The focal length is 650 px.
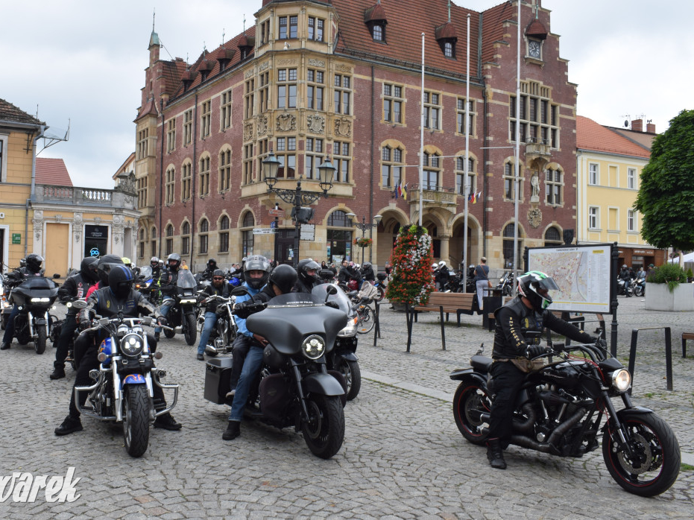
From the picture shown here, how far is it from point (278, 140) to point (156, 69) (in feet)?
69.6

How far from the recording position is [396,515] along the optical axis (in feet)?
13.6

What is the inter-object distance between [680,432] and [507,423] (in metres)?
2.38

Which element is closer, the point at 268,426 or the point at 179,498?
the point at 179,498

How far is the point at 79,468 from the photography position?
4.93 m

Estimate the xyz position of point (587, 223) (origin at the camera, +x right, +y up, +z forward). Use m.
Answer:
(18.41, 2.77, 49.83)

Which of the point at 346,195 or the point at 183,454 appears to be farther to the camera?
the point at 346,195

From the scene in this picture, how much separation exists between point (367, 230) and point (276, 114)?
8.08 meters

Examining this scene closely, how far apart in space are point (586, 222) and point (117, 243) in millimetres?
34084

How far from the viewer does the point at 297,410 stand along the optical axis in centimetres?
556

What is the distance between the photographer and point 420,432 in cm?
627

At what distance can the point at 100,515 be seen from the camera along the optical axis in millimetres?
4024

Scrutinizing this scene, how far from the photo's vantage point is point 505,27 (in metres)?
41.9

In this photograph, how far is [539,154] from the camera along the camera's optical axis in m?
42.1

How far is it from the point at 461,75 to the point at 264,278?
35953 millimetres

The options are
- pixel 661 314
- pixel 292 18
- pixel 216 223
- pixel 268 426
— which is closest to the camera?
pixel 268 426

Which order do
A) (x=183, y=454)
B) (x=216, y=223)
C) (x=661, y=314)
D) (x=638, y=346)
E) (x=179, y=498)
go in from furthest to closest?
(x=216, y=223) → (x=661, y=314) → (x=638, y=346) → (x=183, y=454) → (x=179, y=498)

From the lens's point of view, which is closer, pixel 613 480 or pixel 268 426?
pixel 613 480

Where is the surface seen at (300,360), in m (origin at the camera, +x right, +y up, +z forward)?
(-0.39, -0.84, 5.42)

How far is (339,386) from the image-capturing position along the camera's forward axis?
5.17 m

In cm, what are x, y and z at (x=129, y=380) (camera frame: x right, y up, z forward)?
(-178, -98, 528)

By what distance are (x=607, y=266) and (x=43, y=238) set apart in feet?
98.1

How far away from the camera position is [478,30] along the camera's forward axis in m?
44.8
